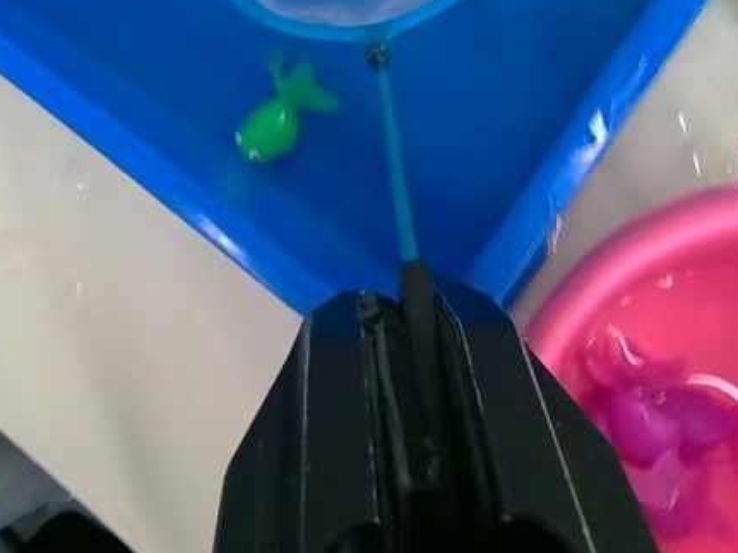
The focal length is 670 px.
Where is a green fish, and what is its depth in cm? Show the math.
Position in the image: (267, 134)
Edges: (236, 144), (313, 75)
Size in pixels = sqrt((313 - 236)^2 + (144 - 75)^2) = 103 px
True size: about 3.3 cm
Distance from the camera = focal length * true size / size in pixels = 670 * 3.3 / 103 = 21.5 cm
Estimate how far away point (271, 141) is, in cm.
21.4
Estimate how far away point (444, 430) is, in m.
0.068
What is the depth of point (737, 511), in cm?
18.3
